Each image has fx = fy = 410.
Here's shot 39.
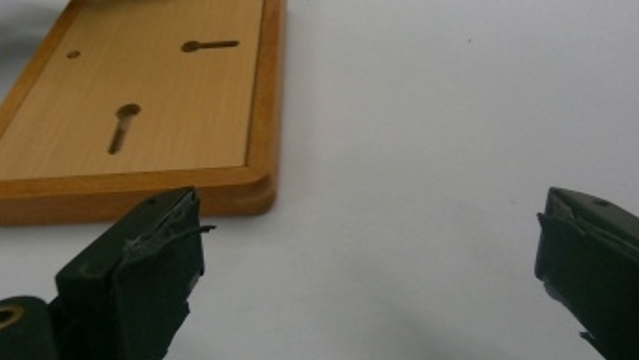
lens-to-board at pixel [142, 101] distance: 7.0 in.
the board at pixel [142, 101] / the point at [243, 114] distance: 1.8 in.
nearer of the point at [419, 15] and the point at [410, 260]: The point at [410, 260].
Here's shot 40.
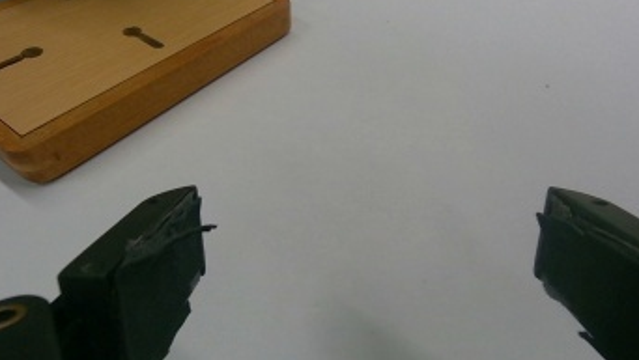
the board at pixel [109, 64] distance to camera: 7.9 in.
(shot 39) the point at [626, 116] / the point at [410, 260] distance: 5.3 in.
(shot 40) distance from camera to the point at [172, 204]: 3.3 in.
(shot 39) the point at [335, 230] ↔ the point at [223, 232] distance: 1.7 in.
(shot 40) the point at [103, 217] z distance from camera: 6.6 in.
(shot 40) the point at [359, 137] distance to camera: 8.0 in.
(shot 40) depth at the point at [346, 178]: 7.4 in.
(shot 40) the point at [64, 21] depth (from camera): 8.8 in.
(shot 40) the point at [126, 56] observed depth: 8.1 in.
